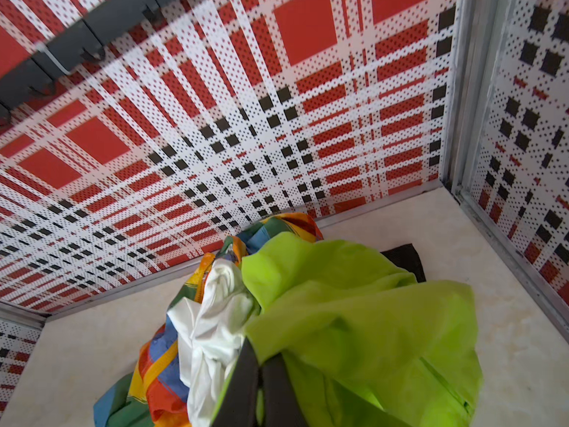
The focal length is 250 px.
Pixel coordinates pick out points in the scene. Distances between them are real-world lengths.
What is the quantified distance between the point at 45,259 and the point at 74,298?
0.21 m

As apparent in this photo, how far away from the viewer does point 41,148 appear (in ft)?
1.21

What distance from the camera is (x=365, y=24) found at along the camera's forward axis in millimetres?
327

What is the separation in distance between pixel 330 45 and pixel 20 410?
38.80 inches

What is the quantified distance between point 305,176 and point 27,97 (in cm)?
44.3

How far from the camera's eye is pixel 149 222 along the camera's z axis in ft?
1.81

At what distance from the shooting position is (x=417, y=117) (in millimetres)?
442

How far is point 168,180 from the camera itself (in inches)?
18.53

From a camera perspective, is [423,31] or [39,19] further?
[423,31]

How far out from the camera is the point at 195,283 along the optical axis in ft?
1.62

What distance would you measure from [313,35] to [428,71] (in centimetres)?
18.7

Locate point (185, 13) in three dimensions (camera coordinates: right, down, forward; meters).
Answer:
(-0.121, -0.227, 0.282)

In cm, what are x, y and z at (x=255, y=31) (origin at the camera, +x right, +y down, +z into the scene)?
(-3.9, -22.1, 31.1)

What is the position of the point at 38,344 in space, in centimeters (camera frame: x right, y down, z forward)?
(-70.6, 35.1, 65.6)

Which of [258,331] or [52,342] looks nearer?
[258,331]

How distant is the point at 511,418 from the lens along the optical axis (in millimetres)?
314

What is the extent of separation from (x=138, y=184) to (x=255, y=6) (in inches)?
14.03

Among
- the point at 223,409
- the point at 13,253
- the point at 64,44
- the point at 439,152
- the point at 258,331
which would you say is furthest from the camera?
the point at 13,253

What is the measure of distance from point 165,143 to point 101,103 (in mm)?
103

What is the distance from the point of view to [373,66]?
0.37 metres

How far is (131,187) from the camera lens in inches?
18.30

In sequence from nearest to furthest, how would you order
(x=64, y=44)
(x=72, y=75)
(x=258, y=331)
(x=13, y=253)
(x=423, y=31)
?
1. (x=258, y=331)
2. (x=64, y=44)
3. (x=72, y=75)
4. (x=423, y=31)
5. (x=13, y=253)

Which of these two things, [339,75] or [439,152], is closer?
[339,75]
